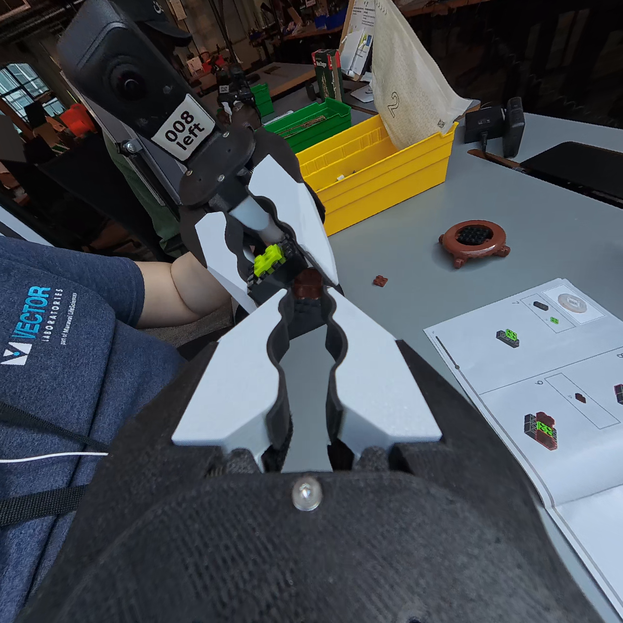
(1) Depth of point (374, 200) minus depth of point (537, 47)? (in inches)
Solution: -46.2 inches
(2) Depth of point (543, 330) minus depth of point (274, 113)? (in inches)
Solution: -41.0 inches
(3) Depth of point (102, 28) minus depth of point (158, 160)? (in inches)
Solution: -18.8 inches
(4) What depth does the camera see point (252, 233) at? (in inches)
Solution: 8.1 inches
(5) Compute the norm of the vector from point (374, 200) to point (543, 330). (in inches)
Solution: 13.5 inches
